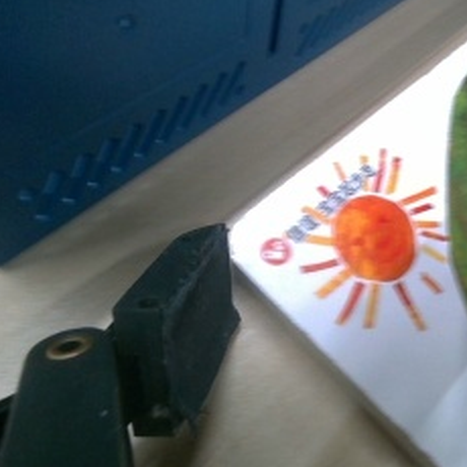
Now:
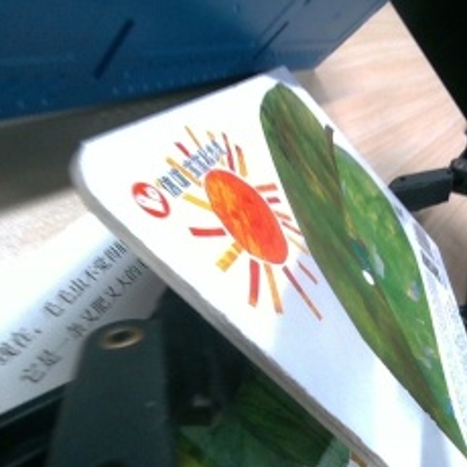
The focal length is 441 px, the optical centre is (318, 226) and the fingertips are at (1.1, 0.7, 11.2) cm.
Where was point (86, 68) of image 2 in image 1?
[261, 45]
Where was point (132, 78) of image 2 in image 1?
[308, 37]
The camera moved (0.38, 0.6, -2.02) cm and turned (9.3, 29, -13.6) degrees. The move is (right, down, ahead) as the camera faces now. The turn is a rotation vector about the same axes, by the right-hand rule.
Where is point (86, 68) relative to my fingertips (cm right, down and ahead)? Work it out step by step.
Match in image 1: (261, 45)
Lens distortion: small, but the point shifts too little to triangulate reliably
Depth by eye: about 12.3 cm
Right of the camera = (x - centre x) * depth / focal length = (86 - 318) * 12.3 / 441 = -6.5 cm
Down from the camera = (y - centre y) * depth / focal length = (68 - 226) * 12.3 / 441 = -4.4 cm
Offset = (right, down, depth) - fingertips = (-6.5, -4.4, 12.3) - (1.1, 0.7, 11.2) = (-7.6, -5.1, 1.1) cm
Between the fingers? no
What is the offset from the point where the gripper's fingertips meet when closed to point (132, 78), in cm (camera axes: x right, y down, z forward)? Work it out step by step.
Match in image 1: (308, 37)
Lens distortion: small
With the camera's turn undone = (308, 37) rotated by (-9.3, -29, 13.6) degrees = (114, 75)
Disparity in x = 114 - 132 = -18 px
Pixels from centre = 114 - 318 = -204 px
Depth = (focal length * move right - pixels from centre * move ahead) / disparity = (441 * 0.38 - (-204) * (-2.02)) / (-18) = (167.58 - 412.08) / (-18) = -244.5 / (-18) = 13.6 cm
Right of the camera = (x - centre x) * depth / focal length = (132 - 318) * 13.6 / 441 = -5.7 cm
Down from the camera = (y - centre y) * depth / focal length = (78 - 226) * 13.6 / 441 = -4.6 cm
Offset = (right, down, depth) - fingertips = (-5.7, -4.6, 13.6) - (1.1, 0.7, 11.2) = (-6.8, -5.3, 2.4) cm
Between the fingers? no
